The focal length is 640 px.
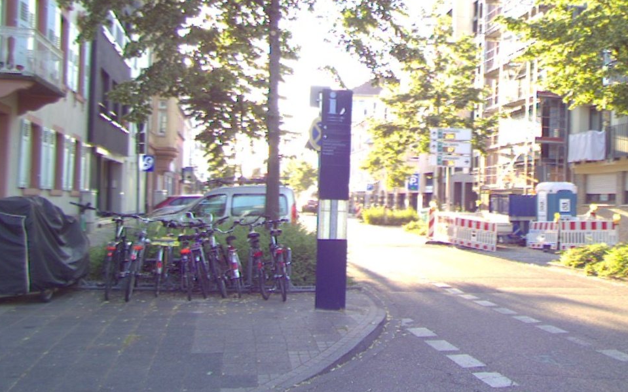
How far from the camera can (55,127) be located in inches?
814

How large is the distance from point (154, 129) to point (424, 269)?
35.4 meters

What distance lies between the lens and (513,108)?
31600mm

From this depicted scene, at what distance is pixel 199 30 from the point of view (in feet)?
50.0

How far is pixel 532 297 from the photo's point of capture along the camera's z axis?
31.9 ft

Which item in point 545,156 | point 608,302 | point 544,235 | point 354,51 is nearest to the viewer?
point 608,302

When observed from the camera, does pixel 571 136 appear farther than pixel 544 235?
Yes

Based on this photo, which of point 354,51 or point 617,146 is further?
point 617,146

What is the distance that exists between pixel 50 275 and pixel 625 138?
879 inches

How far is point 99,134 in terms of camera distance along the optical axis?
87.0 ft

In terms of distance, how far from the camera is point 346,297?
31.7 feet

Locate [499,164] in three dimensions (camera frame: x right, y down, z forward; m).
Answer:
(10.01, -1.64, 33.66)

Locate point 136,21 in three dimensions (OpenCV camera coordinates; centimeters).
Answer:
(-347, -336, 1360)

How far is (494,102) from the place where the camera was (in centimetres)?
3231

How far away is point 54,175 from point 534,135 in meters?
19.0

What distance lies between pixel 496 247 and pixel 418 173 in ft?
107

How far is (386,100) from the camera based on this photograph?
30.4m

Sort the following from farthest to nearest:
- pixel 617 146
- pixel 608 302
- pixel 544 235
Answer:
1. pixel 617 146
2. pixel 544 235
3. pixel 608 302

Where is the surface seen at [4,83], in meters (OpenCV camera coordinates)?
(-6.31, -2.26, 14.57)

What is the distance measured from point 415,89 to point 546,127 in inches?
253

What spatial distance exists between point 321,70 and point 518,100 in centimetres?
1907

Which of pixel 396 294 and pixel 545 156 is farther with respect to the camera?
pixel 545 156

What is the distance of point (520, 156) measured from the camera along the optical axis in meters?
31.1
